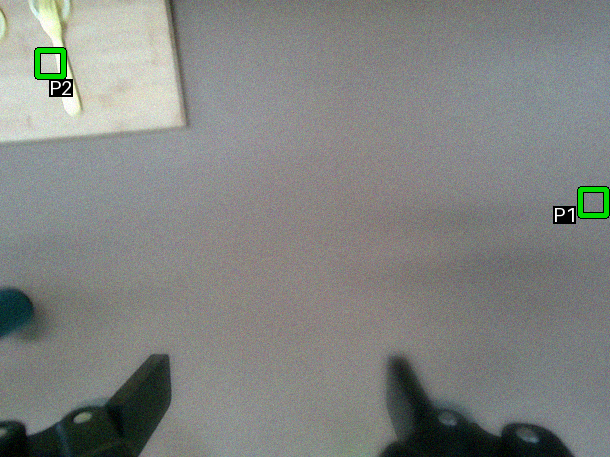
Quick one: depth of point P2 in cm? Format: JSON {"result_cm": 54.4}
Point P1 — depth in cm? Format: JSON {"result_cm": 55.5}
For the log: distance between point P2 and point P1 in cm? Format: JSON {"result_cm": 84.2}
